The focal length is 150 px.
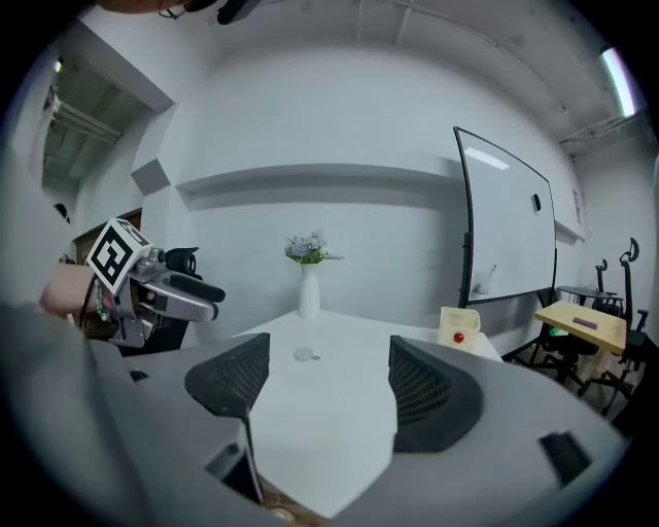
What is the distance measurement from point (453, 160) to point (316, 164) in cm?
80.5

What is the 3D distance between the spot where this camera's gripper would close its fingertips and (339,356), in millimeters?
357

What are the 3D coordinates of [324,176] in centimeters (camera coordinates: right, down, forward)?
(-3.9, -49.1, 83.2)

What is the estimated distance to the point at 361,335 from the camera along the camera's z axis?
0.506m

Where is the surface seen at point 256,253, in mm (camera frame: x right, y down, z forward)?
(-444, -46, 871)

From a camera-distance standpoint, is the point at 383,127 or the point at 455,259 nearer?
the point at 383,127

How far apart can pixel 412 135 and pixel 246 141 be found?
0.936 m

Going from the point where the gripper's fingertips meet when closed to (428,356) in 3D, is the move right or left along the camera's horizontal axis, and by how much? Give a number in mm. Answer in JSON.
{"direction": "right", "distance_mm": 51}

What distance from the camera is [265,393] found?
0.810ft

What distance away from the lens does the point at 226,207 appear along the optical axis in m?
0.851

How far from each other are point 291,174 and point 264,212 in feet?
0.897

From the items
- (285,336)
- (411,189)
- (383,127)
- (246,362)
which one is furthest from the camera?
(411,189)

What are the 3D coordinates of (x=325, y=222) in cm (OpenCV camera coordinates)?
(-3.2, -21.8, 86.2)

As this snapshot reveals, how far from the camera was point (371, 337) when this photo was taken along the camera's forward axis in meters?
0.492

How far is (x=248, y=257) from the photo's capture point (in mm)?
873

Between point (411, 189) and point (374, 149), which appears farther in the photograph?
point (411, 189)

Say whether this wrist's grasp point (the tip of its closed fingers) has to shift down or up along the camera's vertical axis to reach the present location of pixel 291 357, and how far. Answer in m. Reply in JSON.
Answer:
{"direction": "down", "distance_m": 0.211}

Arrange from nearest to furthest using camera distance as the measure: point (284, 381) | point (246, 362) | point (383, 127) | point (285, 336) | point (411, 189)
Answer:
point (246, 362)
point (284, 381)
point (285, 336)
point (383, 127)
point (411, 189)

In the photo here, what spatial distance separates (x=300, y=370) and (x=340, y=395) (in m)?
0.121

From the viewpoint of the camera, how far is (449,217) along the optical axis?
0.846m

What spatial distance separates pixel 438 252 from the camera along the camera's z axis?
86.6cm

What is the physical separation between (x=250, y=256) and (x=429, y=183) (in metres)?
1.182

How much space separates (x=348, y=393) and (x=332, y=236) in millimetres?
735

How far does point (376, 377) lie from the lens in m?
0.308

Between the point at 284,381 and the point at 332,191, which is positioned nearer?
the point at 284,381

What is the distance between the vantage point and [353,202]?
0.853 m

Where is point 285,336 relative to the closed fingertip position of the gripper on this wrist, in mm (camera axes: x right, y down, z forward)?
(-149, 202, 382)
